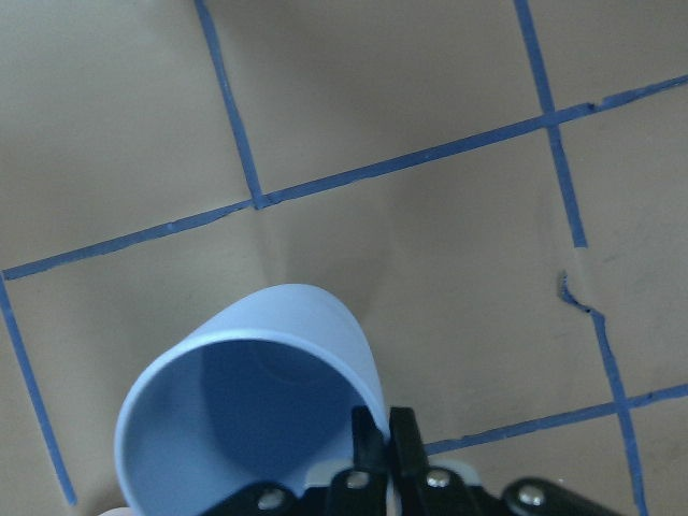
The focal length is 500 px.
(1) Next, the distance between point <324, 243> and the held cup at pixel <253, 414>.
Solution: 20.9 cm.
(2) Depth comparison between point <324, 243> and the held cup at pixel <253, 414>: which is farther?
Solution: Point <324, 243>.
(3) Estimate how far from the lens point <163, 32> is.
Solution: 40.2 cm.
